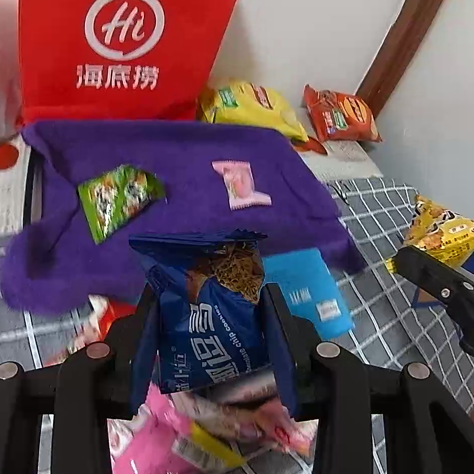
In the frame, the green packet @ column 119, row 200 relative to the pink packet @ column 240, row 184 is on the left.
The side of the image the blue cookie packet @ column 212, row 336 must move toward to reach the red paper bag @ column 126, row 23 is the left.
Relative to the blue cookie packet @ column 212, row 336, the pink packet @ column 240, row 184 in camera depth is farther.
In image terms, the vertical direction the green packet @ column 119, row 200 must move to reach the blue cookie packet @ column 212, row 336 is down.
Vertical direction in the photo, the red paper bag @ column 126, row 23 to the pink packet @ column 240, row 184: down.
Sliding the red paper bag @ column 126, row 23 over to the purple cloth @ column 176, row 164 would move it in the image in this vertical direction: down.
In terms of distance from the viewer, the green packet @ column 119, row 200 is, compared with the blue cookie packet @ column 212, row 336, farther.
